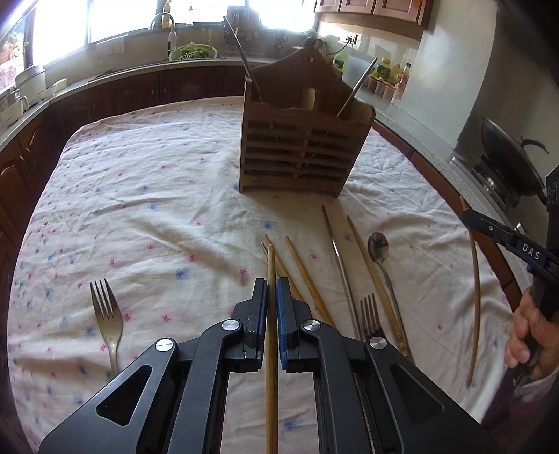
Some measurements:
Say the depth of the surface at column 378, row 284. (Unit: inches) No need to be exact. Leave out the unit.
Answer:
8
Does the camera see the surface at column 416, row 312 at a greater distance than the surface at column 210, row 189? Reply YES or NO.
Answer:
NO
Not the pixel distance, the real one: how far is the surface at column 210, row 189 from the surface at column 386, row 324 (inches)? No need to be exact. Leave out the unit.
Answer:
10
I'd like the distance from the camera to the surface at column 386, row 324. (Unit: inches) No need to be exact. Leave out the unit.
Answer:
7
Range to the surface at column 124, row 229 (inches)? No need to be exact. Leave out the unit.
Answer:
8
Give me the depth of the surface at column 97, row 272. (Unit: inches) No need to be exact. Leave out the unit.
Answer:
6
Give the depth of the surface at column 123, row 212 relative to the camera. (Unit: inches) No need to be exact. Leave out the unit.
Answer:
8
Length of the straight line joining the surface at column 123, row 212 and the surface at column 124, row 229 (inches)? No need to be exact. Leave out the unit.
Answer:
1
